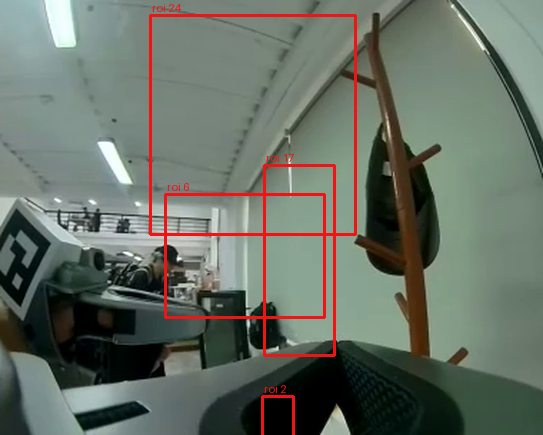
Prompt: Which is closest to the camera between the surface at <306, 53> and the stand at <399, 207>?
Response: stand at <399, 207>

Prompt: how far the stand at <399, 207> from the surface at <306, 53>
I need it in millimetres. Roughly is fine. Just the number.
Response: 1747

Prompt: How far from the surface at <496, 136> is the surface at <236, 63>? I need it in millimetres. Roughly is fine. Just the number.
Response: 2044

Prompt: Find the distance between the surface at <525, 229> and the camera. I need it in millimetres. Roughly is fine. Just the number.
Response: 348

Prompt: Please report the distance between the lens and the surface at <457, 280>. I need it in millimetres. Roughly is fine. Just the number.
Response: 546

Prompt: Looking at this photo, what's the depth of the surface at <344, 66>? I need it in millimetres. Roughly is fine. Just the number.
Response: 1393

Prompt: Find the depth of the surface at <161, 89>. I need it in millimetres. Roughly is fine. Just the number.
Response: 2064

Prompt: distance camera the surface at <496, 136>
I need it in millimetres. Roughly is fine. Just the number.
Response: 450

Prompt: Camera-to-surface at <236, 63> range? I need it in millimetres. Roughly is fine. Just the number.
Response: 1798

